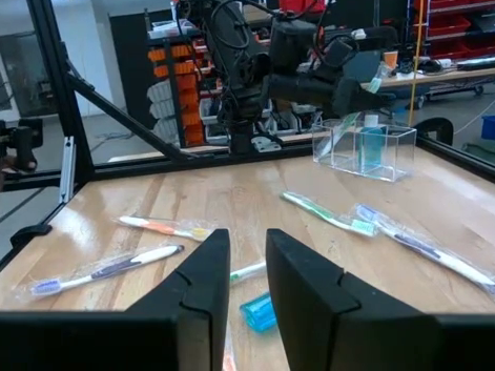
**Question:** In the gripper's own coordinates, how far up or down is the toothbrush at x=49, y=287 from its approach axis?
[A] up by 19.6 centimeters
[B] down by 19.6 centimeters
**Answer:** B

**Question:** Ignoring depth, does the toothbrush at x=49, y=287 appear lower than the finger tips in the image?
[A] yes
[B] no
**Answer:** A

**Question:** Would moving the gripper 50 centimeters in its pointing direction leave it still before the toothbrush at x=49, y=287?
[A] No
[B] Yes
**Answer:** A

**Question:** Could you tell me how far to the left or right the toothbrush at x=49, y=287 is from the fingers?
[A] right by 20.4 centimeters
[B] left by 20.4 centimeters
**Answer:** B

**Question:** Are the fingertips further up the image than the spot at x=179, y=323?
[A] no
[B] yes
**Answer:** B

